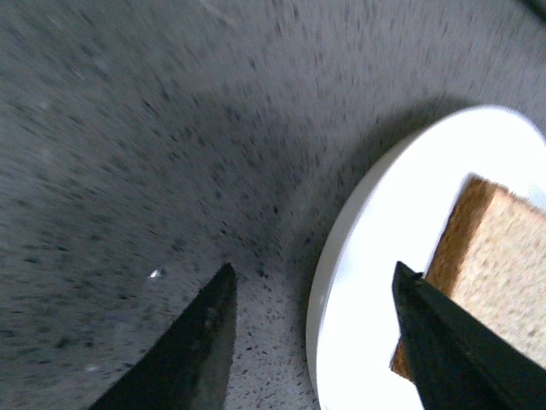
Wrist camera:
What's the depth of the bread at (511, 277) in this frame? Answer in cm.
17.3cm
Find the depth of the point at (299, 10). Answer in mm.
129mm
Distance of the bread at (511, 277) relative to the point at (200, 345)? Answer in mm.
167mm
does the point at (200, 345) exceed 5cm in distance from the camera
yep
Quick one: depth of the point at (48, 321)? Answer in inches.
3.9in
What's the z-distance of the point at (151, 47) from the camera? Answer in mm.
105mm
